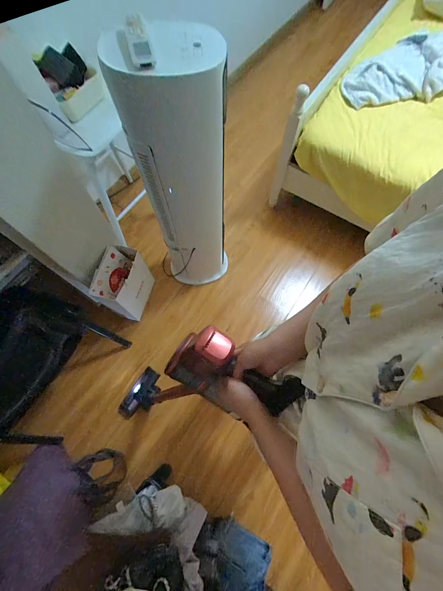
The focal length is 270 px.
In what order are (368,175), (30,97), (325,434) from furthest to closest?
(368,175), (30,97), (325,434)

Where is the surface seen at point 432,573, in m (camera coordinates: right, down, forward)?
(0.118, 0.156, 0.149)

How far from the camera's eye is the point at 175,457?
121.1 centimetres

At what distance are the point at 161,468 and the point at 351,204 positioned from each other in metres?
1.47

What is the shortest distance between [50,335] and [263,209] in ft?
4.04

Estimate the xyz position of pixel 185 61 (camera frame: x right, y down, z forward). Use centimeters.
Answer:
(-9.1, -59.2, 67.1)

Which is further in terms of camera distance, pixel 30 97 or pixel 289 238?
pixel 289 238

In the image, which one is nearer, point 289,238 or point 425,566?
point 425,566

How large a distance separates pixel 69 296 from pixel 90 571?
3.375 feet

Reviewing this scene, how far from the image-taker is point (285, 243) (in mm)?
1459

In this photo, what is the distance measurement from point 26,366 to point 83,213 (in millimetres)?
739

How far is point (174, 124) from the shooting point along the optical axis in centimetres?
73.5

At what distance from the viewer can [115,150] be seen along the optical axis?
4.595ft

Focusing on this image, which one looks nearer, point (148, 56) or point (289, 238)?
point (148, 56)

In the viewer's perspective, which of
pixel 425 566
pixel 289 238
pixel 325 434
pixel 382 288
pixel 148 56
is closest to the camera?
pixel 425 566

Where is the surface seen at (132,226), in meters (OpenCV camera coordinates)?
(-0.567, -0.436, 1.684)

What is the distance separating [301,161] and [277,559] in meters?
1.66

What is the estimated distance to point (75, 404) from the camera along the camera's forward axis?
4.159 ft

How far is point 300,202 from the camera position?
1348 mm

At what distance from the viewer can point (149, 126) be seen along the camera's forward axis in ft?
2.38

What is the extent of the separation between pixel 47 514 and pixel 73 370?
0.56m

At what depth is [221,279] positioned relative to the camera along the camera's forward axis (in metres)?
1.47

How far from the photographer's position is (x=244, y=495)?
117.9cm
